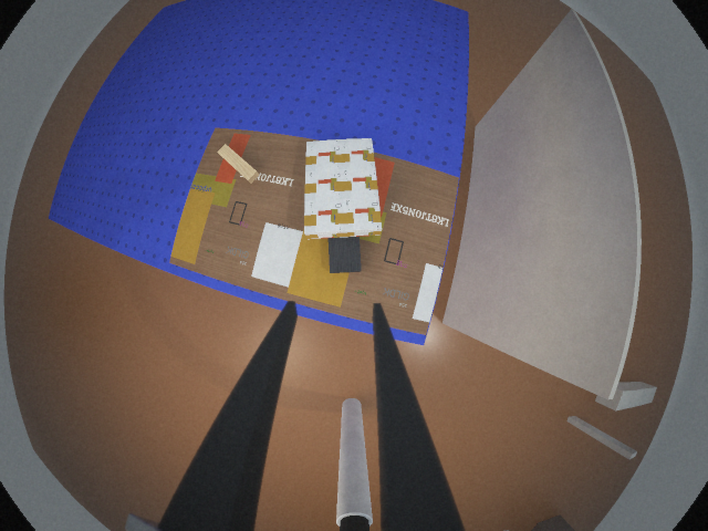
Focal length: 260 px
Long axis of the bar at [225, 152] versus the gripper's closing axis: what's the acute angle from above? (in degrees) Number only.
41
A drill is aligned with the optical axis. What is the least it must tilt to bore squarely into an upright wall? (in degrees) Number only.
87
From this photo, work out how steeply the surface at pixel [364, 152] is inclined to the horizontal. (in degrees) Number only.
10
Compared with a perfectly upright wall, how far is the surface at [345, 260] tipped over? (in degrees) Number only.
90
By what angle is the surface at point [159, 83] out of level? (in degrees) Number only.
0
